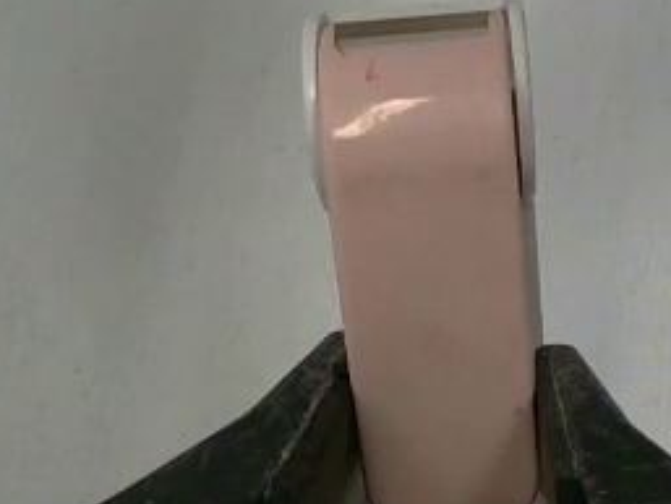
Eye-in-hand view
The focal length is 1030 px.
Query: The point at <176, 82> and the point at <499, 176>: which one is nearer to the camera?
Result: point at <499, 176>
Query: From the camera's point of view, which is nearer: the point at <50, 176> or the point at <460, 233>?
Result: point at <460, 233>
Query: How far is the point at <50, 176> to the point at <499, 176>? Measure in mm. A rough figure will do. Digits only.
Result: 288
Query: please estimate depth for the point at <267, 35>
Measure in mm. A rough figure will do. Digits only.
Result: 381
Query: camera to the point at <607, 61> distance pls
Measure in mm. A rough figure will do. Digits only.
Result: 360
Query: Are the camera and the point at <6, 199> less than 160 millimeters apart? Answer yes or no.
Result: No
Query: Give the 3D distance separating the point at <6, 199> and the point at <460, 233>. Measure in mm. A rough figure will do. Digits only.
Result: 291
